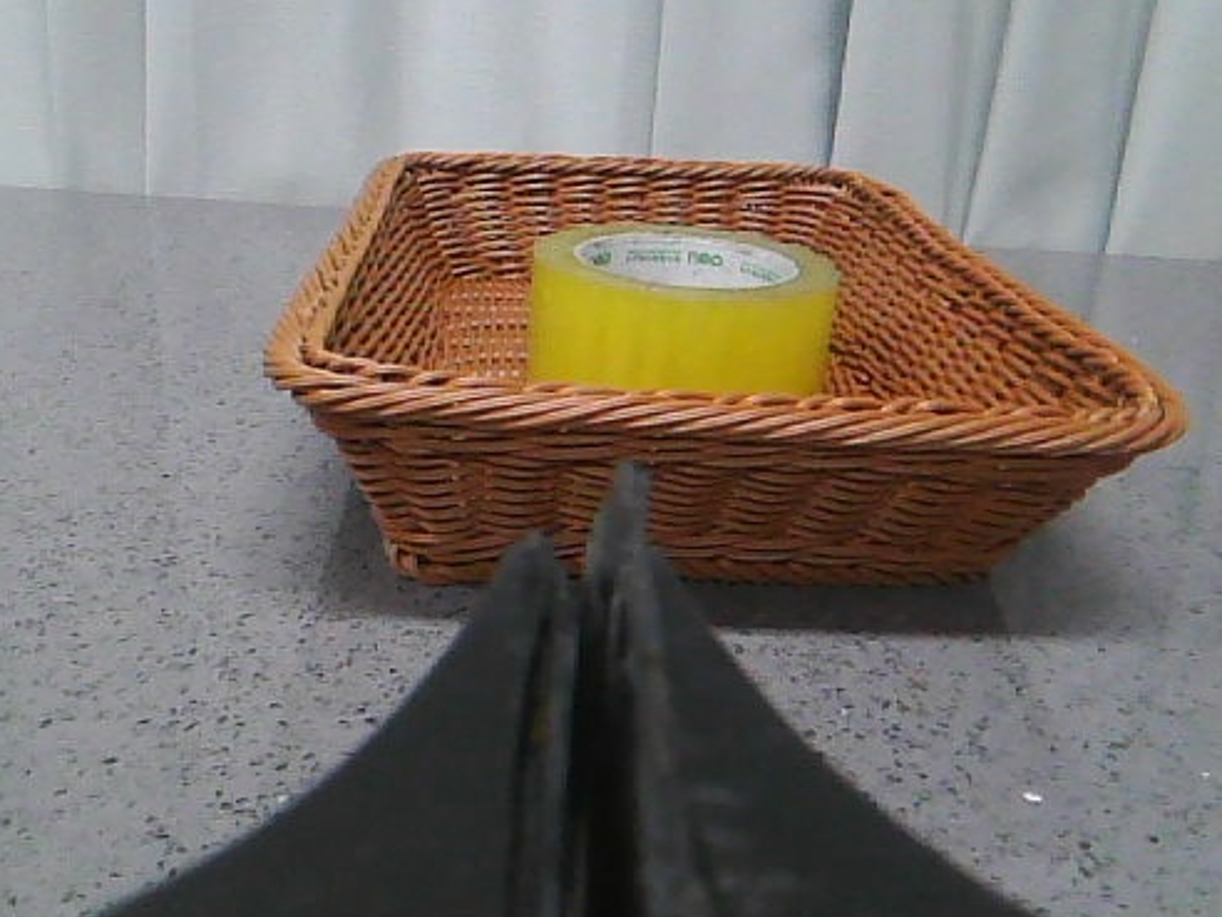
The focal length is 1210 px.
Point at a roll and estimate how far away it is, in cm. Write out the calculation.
Pixel: (681, 306)
Edge pixels: (529, 303), (832, 316)
Span in pixels = √((832 - 529)² + (316 - 303)²) = 303 px
True span ≈ 10.5 cm
Depth = focal length × true span / span in pixels = 1210 × 10.5 / 303 = 41.9 cm
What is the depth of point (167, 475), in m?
0.39
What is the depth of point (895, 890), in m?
0.06
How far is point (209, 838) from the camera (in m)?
0.24
